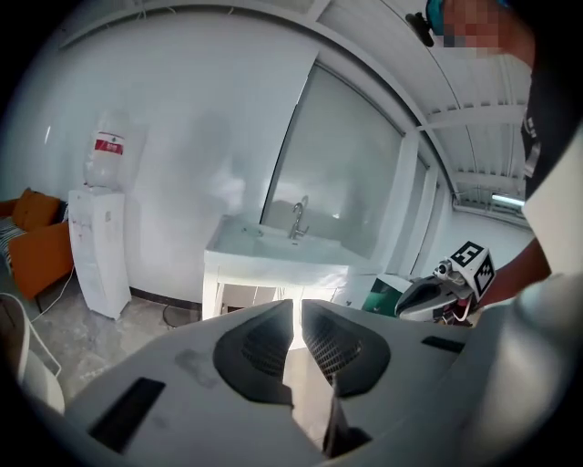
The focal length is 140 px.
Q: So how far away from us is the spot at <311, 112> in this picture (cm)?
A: Roughly 97.7cm.
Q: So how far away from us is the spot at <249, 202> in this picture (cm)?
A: Roughly 87.8cm.
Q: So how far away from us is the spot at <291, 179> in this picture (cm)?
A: Roughly 107.3cm.
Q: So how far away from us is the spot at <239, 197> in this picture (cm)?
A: Roughly 84.8cm.
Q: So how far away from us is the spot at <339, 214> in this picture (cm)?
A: Roughly 132.3cm.
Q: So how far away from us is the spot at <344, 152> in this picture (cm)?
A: Roughly 118.1cm.
